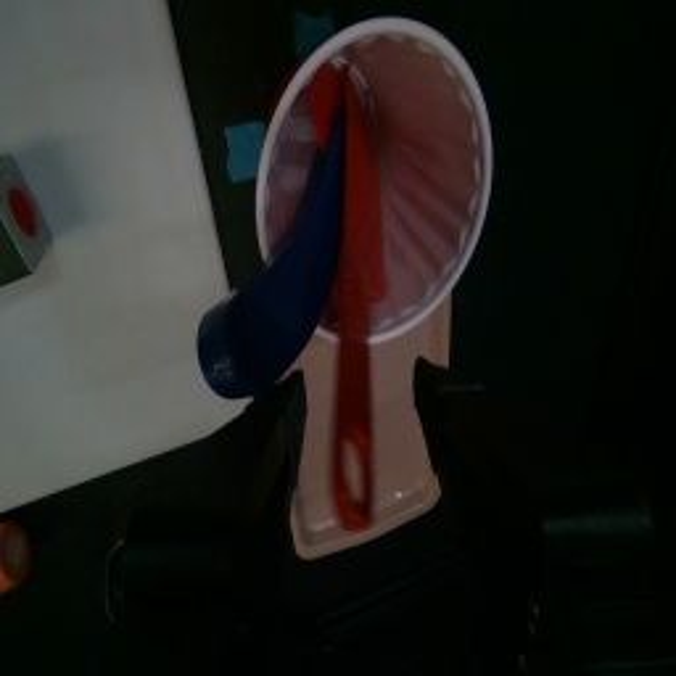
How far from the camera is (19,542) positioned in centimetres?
28.7

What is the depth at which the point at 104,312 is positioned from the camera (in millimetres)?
257

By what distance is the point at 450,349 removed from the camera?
0.360m

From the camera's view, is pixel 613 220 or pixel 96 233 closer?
pixel 96 233

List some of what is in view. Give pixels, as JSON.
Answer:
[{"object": "cup", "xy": [423, 159]}]

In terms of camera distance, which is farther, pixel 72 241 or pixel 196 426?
pixel 196 426

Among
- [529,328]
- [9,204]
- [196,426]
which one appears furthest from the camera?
[529,328]

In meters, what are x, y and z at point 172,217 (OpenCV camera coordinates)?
(-0.100, -0.054, 0.244)

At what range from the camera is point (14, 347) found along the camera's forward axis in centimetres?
24.8

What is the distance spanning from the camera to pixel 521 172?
309 millimetres

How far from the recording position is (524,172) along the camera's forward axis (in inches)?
12.20

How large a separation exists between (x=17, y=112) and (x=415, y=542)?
41.3 cm

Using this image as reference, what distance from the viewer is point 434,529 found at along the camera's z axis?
43.2 centimetres

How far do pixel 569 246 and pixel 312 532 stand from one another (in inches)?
11.63

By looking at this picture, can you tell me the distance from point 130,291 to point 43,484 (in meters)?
0.129

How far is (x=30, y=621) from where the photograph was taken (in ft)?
1.081

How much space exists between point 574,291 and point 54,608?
49.2 centimetres

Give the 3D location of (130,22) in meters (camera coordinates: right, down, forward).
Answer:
(-0.103, -0.116, 0.201)
